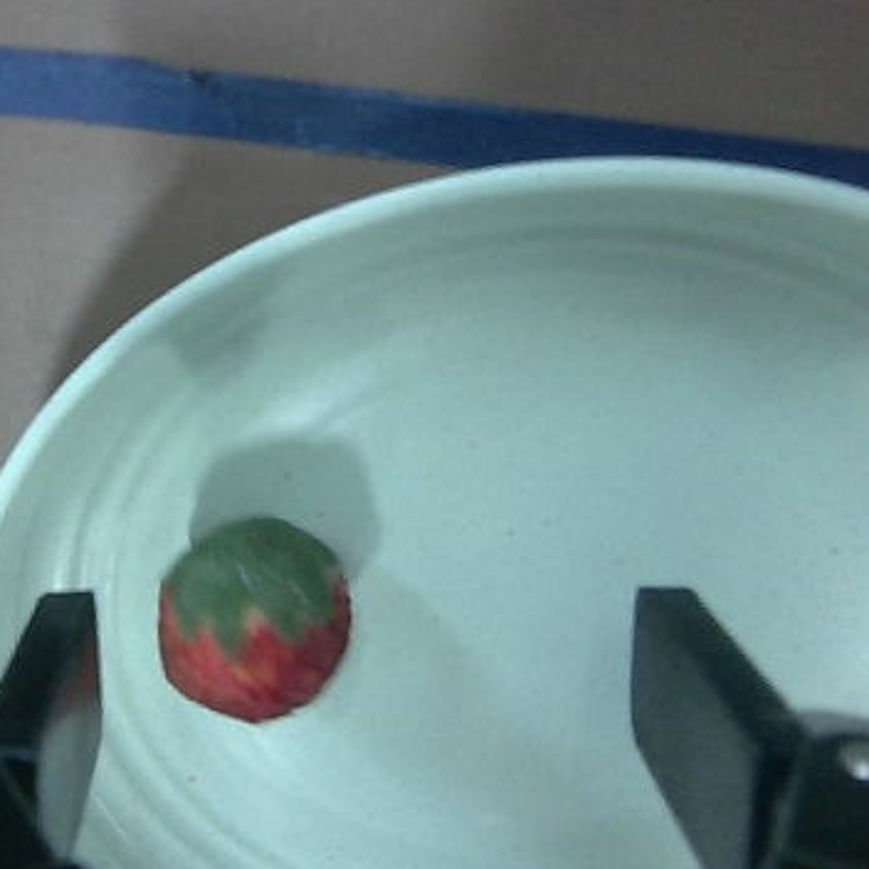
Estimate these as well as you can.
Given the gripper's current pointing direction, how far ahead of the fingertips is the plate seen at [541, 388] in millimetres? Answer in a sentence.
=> Along where the gripper points, the separation between its tips and the plate seen at [541, 388] is 22 mm.
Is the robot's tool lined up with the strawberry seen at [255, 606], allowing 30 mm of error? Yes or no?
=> yes
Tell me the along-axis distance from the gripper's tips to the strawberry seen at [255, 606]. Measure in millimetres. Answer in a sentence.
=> The forward offset of the strawberry seen at [255, 606] from the gripper's fingertips along the gripper's pointing direction is 13 mm.
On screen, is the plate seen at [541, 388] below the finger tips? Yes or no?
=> No.
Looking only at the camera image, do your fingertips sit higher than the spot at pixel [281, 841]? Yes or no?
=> Yes.
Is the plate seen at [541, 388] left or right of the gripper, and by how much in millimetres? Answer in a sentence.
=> Measured sideways from the fingers, the position of the plate seen at [541, 388] is 27 mm right.
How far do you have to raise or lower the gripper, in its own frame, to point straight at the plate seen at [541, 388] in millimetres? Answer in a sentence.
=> For the arm to point straight at the plate seen at [541, 388], its up/down shift in the gripper's own frame is 30 mm up.
